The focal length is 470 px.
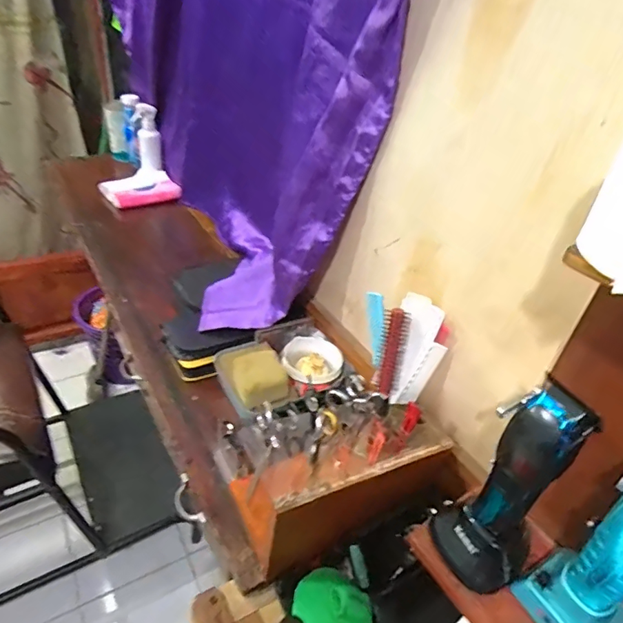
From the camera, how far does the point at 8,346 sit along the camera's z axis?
1.239 metres

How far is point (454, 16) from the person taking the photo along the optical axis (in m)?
0.412

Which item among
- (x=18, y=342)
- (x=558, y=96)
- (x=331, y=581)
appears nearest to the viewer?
(x=558, y=96)

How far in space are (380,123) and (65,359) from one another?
1.928m

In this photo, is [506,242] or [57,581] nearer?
[506,242]

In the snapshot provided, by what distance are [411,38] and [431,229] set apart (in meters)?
0.187

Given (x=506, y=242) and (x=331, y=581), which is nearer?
(x=506, y=242)

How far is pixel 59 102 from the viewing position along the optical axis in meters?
1.601

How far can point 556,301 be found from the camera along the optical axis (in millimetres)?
397

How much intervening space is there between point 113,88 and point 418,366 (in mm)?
1437

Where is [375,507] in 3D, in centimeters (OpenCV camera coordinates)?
(7.2, 22.0, 52.6)

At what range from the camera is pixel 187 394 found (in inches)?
26.45

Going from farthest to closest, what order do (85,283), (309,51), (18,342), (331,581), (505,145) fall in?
(85,283) > (18,342) > (309,51) > (331,581) > (505,145)

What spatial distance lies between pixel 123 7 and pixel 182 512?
112.5 cm

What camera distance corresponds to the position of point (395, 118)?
19.67 inches

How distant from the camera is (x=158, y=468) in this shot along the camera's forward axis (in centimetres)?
136.8

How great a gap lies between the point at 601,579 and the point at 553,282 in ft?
0.747

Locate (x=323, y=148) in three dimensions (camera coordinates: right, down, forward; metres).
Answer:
(0.014, -0.193, 0.555)

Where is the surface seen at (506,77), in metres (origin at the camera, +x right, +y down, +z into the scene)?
(0.161, -0.193, 0.387)

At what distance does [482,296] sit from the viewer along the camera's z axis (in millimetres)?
468

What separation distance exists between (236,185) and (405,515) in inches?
25.79

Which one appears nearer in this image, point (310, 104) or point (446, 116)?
point (446, 116)

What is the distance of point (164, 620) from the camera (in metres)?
1.286
